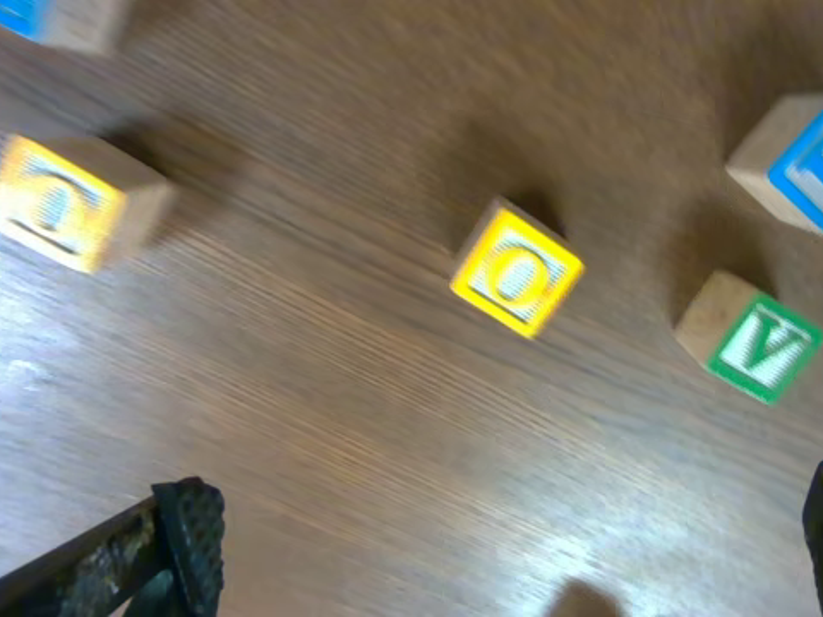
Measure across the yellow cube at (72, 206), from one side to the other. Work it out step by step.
Real span ≈ 4.1 cm
Edges: (48, 256), (104, 143)
Span in the image = √((104 - 48)² + (256 - 143)²) = 126 px
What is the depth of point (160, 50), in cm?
17.8
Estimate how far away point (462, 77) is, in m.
0.183
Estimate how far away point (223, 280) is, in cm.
20.2
